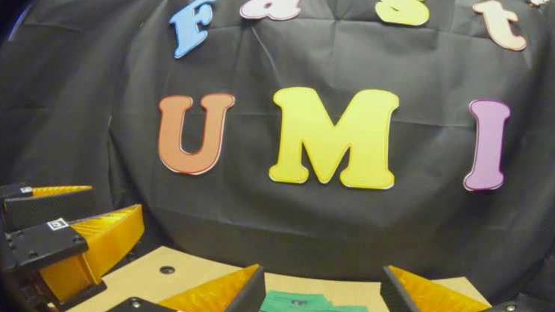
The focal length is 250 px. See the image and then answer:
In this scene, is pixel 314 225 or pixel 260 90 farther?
pixel 260 90

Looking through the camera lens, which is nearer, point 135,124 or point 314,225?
point 314,225

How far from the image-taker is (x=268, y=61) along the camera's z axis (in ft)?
2.400

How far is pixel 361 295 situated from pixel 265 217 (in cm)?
39.0

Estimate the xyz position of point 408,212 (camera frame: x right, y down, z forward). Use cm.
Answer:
(35.9, 18.0, 57.5)

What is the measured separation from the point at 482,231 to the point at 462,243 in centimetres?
7.9

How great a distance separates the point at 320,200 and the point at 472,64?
73.0 centimetres

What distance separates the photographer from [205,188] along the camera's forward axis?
0.752 metres

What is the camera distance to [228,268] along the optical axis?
2.342ft

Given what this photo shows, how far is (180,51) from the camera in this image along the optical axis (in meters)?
0.823

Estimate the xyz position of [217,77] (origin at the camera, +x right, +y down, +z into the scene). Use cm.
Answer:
(-21.7, -30.7, 77.1)

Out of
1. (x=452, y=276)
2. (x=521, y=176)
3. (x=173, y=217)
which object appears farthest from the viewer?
(x=173, y=217)

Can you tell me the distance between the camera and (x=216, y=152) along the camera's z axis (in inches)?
29.51

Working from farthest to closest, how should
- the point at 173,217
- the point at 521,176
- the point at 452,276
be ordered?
the point at 173,217, the point at 452,276, the point at 521,176

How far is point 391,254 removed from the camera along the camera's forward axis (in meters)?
0.597

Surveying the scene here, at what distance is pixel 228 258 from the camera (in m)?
0.738

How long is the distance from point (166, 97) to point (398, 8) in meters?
0.939

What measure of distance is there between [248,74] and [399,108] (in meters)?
0.489

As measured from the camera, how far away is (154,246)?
32.80 inches

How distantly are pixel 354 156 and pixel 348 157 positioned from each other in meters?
0.017

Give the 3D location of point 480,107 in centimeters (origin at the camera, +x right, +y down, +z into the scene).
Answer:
(60.5, -18.3, 51.9)

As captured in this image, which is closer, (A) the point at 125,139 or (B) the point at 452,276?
(B) the point at 452,276

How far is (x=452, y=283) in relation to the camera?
510 mm
